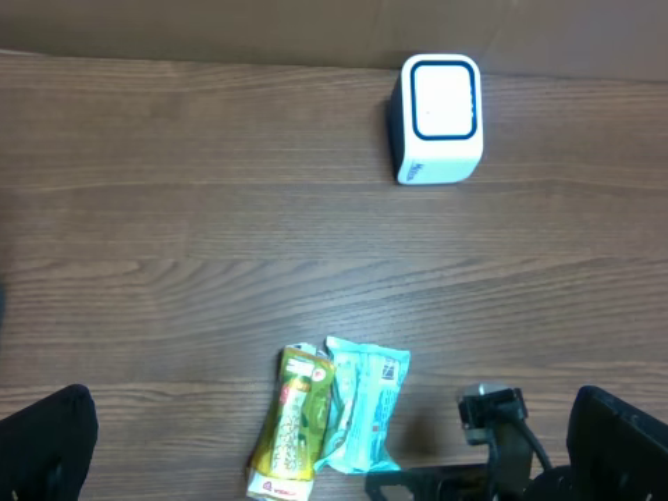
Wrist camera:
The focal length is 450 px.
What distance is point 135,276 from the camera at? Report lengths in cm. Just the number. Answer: 46.1
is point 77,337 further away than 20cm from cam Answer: Yes.
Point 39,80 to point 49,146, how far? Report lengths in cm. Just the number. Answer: 9.0
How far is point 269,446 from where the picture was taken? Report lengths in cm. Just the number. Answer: 39.1
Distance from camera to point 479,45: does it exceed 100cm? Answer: No.
